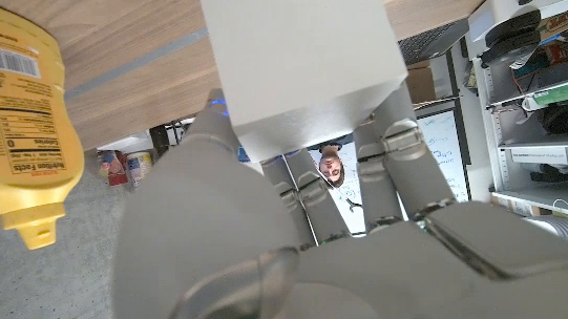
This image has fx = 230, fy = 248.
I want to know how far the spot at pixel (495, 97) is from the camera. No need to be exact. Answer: 182 cm.
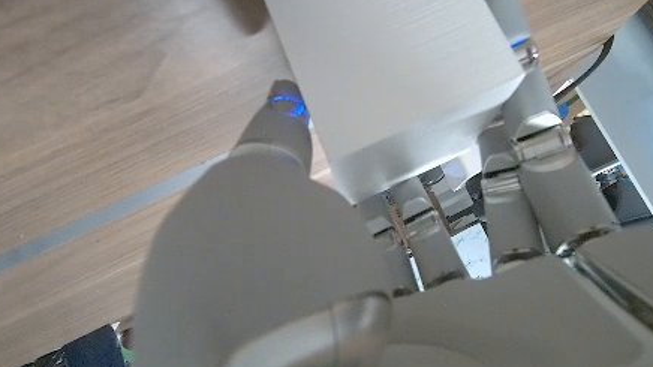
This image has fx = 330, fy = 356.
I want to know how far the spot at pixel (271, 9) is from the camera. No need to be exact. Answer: 11 cm.
